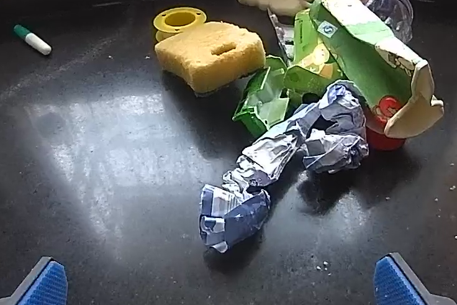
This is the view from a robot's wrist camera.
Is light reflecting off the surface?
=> Yes, there is a bright reflection on the dark surface.
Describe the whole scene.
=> A glossy dark surface holds a cluttered pile toward the upper right, with crumpled blue and white material, green packaging, something red and a yellow sponge beside it. A small white and green object lies alone at the upper left. Two blue-padded gripper fingers show at the bottom corners.
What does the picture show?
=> A gripper's view of a dark, shiny surface with a pile of crumpled and mixed items, including a yellow sponge and green packaging.
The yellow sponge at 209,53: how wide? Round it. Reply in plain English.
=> My estimate is 8 cm.
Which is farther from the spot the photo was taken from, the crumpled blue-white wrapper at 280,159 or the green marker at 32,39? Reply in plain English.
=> The green marker is the farther one.
